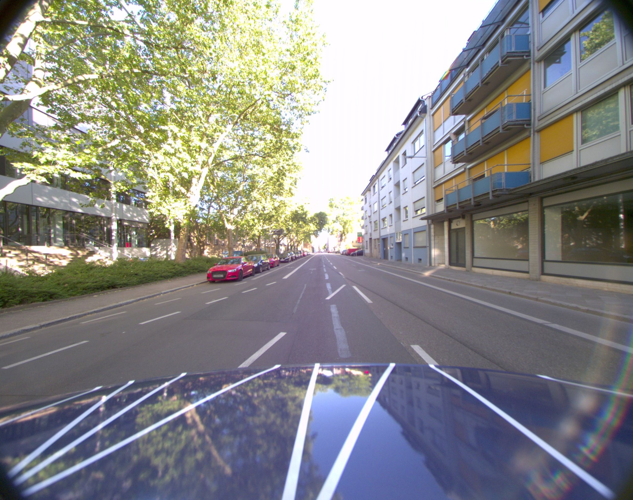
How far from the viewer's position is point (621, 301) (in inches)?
241

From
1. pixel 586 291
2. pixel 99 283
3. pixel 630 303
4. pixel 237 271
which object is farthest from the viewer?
pixel 237 271

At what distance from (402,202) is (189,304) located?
71.3 feet

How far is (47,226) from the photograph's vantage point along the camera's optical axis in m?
18.7

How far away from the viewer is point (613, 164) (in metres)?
5.81

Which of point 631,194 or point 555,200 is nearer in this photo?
point 631,194

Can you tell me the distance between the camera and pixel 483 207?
1154 cm

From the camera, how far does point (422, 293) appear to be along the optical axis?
854 cm

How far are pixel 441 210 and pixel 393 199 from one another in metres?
10.6

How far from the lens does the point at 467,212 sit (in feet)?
42.4

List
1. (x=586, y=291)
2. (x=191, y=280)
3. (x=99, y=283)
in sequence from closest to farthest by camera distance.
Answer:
(x=586, y=291) < (x=99, y=283) < (x=191, y=280)

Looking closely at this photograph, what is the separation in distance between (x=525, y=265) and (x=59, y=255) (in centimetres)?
2561

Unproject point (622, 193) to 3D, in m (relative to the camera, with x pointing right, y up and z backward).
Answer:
(8.81, 1.71, -6.43)

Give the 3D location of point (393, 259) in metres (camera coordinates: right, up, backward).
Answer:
(9.17, -0.89, -26.87)

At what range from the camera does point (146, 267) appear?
12482 mm

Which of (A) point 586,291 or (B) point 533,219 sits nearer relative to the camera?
(A) point 586,291

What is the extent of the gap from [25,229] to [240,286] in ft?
63.9

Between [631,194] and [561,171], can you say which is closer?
[631,194]

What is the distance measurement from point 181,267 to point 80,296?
6.11 meters

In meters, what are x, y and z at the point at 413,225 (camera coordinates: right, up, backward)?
(8.92, 2.51, -20.76)

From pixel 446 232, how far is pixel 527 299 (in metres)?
9.15

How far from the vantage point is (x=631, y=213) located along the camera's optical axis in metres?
13.1

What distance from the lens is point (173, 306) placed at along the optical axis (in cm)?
762
